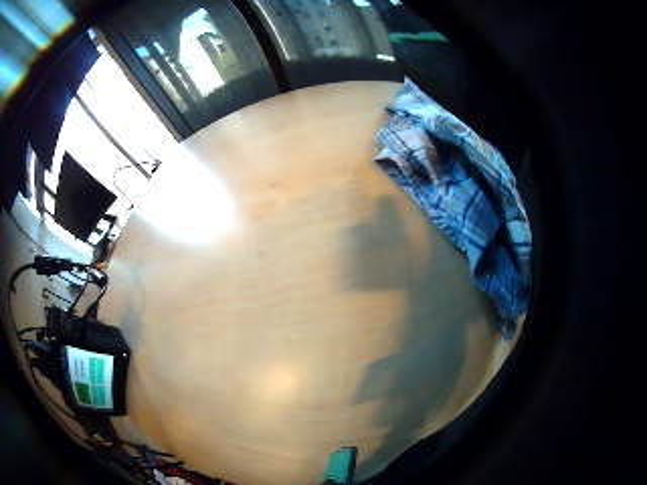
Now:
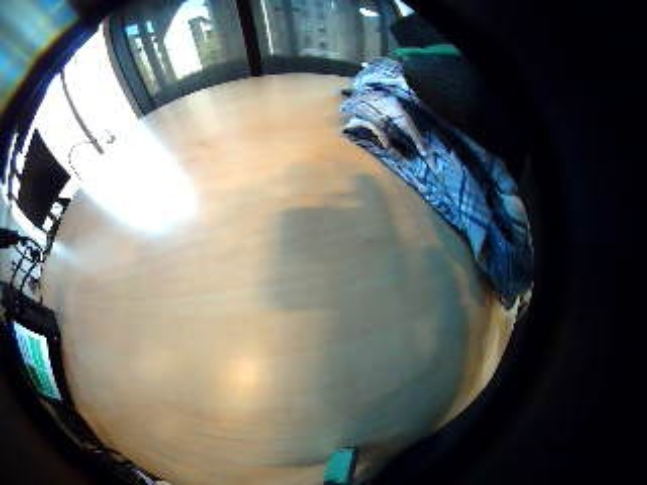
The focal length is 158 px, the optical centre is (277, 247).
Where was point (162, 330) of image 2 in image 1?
[216, 334]
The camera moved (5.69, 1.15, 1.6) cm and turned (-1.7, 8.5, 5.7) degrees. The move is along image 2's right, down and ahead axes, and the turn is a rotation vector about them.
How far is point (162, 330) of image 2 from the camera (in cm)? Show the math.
Match in image 1: (216, 334)
Lens distortion: too large to triangulate
Depth by eye ≈ 17.1 cm
